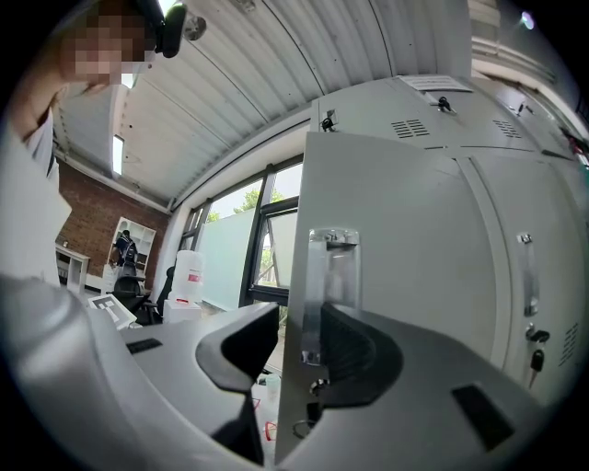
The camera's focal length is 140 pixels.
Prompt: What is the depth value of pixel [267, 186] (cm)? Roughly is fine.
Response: The camera is 158 cm from pixel [267, 186].

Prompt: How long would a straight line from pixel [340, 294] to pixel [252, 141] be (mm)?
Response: Close to 1904 mm.

